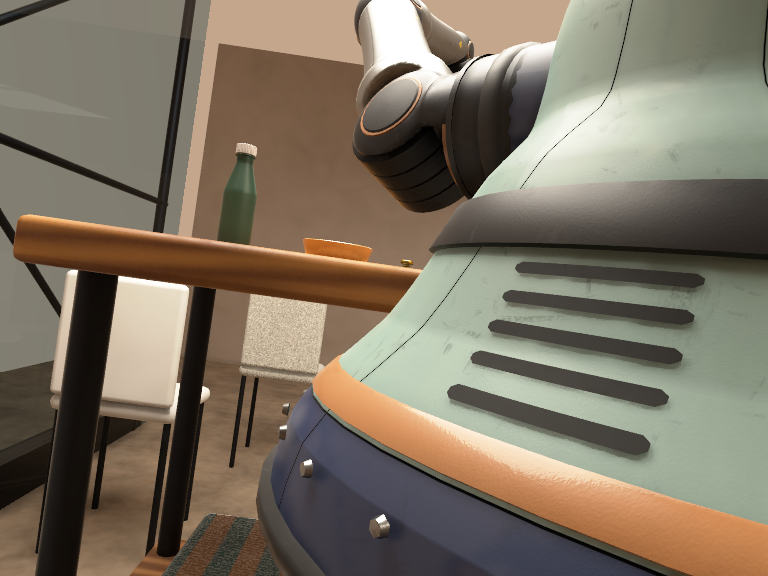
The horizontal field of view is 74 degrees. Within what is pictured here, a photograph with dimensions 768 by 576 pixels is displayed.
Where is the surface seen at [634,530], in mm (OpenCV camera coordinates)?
(59, 57, 121)

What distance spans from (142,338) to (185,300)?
0.184 metres

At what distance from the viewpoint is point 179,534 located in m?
1.158

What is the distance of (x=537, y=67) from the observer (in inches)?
12.76

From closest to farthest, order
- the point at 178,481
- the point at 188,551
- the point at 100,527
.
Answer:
the point at 188,551
the point at 178,481
the point at 100,527

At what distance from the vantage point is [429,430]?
169 millimetres

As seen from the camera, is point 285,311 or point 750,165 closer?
point 750,165

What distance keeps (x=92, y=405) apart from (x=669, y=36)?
753 millimetres

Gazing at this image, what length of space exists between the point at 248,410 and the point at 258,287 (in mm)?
3390

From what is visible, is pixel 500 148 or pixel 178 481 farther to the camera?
pixel 178 481

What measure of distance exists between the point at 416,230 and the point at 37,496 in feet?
13.688

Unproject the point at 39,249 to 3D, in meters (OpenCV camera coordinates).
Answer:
(-0.421, -0.047, 0.626)

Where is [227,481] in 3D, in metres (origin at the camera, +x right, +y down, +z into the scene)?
(-0.758, 0.938, 2.482)

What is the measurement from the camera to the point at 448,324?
212 mm

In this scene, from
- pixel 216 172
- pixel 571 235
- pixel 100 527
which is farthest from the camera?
pixel 216 172

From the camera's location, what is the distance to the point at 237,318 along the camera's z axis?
5521mm

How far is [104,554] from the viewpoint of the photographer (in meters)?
1.747

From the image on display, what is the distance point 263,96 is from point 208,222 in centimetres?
148.2

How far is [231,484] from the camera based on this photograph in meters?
2.454

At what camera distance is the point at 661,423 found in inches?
5.51

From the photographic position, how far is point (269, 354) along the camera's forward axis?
2.623 metres

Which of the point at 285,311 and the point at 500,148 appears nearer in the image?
the point at 500,148

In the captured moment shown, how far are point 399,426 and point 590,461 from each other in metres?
0.064
